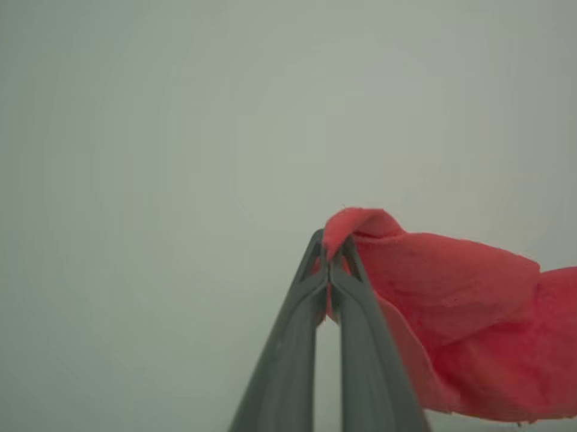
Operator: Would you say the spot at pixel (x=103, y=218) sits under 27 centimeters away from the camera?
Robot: no
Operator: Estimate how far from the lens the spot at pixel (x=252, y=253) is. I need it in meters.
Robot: 0.406 meters
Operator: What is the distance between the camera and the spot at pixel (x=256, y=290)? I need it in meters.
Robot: 0.417 meters
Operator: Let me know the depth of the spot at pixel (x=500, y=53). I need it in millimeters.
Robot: 398 millimeters
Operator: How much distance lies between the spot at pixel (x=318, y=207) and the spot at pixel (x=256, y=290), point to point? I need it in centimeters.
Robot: 14.3 centimeters
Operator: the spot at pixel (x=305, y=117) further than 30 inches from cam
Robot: no
